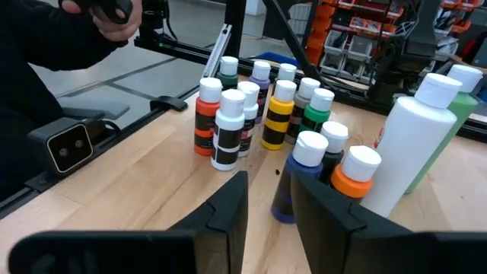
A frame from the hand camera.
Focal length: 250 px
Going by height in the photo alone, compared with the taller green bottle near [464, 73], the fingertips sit lower.
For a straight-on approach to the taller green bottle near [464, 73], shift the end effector 8.4 inches to the right and 1.2 inches up.
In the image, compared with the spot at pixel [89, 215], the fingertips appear higher.
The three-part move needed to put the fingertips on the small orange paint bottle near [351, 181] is 3.2 inches to the right, 2.1 inches down and 3.5 inches forward.
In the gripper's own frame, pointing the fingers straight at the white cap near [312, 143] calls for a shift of 1.9 inches to the right and 0.9 inches down.
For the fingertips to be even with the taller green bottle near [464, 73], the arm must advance 6.4 inches.
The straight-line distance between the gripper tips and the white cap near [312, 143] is 4.4 inches.
